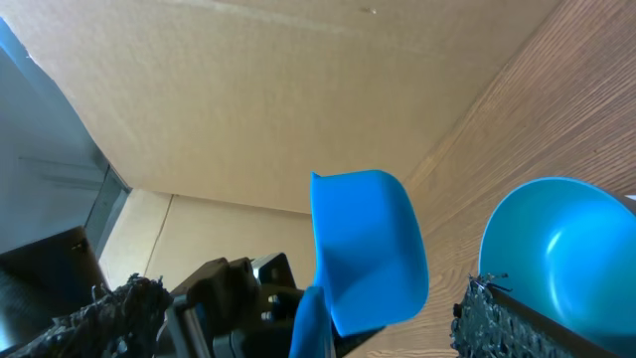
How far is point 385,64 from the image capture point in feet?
1.622

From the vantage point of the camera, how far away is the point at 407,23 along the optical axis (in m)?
0.434

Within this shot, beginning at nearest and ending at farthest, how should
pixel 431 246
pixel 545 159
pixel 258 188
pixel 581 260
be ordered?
pixel 581 260 < pixel 545 159 < pixel 431 246 < pixel 258 188

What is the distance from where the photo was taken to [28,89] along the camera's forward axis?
1.983m

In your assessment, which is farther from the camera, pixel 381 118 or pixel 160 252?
pixel 160 252

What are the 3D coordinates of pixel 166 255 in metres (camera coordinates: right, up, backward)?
(-0.425, -0.222, -0.916)

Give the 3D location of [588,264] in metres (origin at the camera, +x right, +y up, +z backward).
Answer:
(0.242, -0.077, -0.283)

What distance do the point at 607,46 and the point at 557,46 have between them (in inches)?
2.56

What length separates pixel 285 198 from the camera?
90.3 centimetres

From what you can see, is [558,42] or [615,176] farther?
[558,42]

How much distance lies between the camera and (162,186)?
0.885 meters

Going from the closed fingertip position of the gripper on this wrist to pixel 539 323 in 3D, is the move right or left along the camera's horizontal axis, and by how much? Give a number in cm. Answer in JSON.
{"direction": "right", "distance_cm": 4.7}

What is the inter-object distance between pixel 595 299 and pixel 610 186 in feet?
0.363

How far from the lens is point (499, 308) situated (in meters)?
0.076

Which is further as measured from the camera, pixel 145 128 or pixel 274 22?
pixel 145 128

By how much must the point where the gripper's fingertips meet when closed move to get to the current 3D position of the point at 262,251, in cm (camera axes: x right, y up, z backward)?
(-15.3, -18.1, -84.9)

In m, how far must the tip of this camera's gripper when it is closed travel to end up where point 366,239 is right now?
0.050

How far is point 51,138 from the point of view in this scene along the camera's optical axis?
7.284ft

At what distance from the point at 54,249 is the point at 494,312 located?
205mm

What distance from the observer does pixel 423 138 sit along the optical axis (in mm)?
645

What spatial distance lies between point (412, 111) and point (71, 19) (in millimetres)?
558

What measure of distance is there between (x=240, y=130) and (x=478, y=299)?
0.617 meters

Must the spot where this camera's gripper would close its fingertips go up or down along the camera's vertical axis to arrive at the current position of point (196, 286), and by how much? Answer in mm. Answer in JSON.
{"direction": "down", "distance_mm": 23}

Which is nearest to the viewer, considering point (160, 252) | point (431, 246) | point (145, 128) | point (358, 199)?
point (358, 199)

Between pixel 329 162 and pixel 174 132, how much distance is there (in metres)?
0.340

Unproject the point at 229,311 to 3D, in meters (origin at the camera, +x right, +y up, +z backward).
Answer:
(-0.049, -0.076, -0.181)

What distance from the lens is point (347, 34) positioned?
0.454m
